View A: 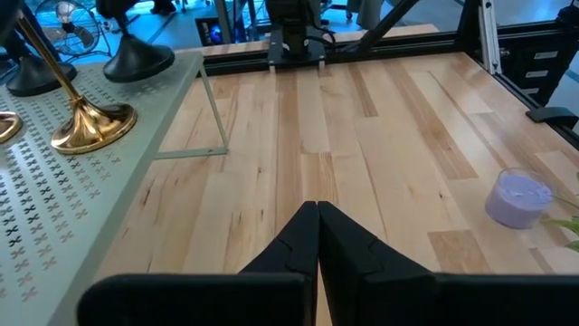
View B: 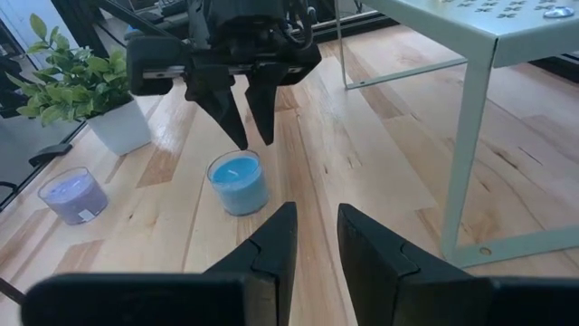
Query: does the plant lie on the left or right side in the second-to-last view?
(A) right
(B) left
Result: A
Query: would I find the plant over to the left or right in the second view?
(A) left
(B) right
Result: A
